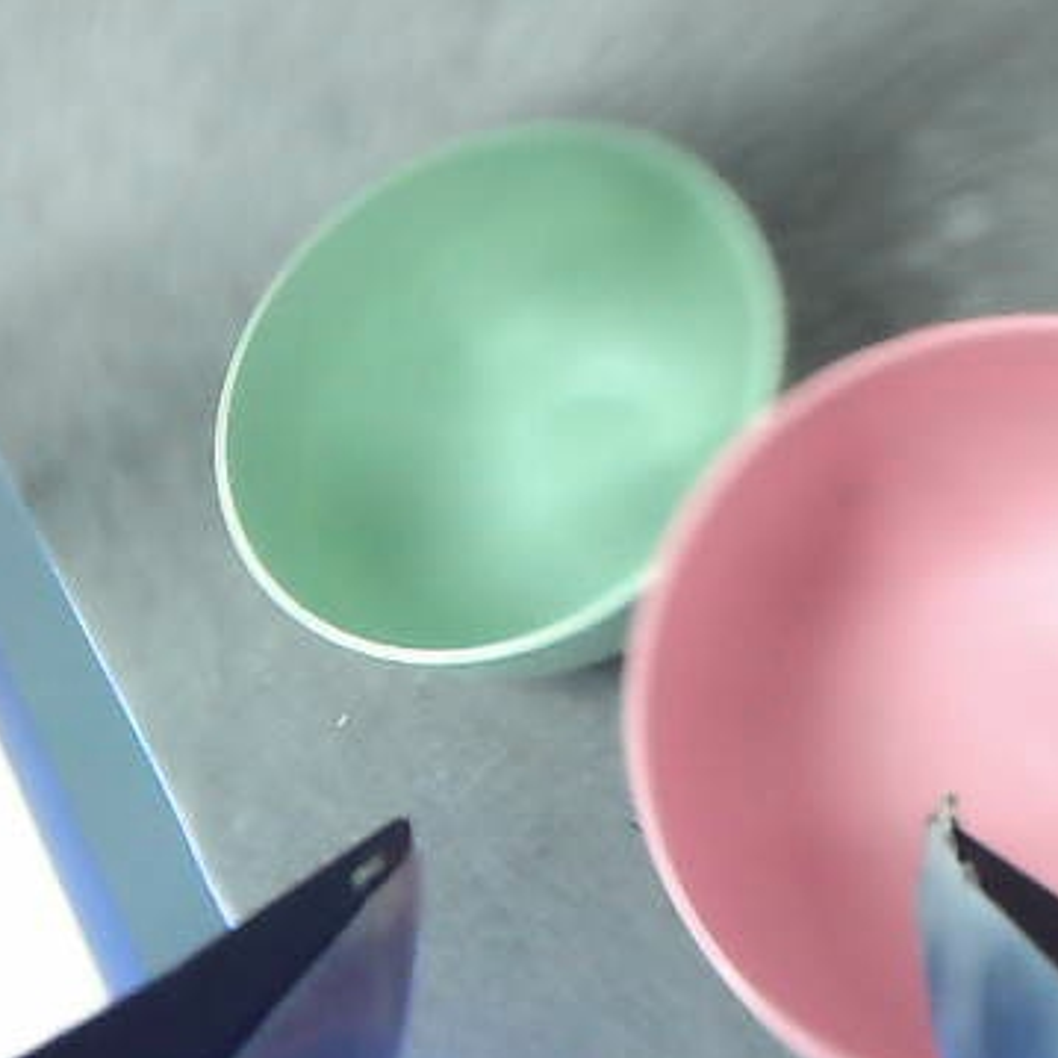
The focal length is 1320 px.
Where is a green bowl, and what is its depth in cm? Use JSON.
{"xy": [481, 393], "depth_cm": 40.5}
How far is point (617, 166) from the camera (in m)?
0.35
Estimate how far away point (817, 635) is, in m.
0.31
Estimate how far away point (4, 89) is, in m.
0.55
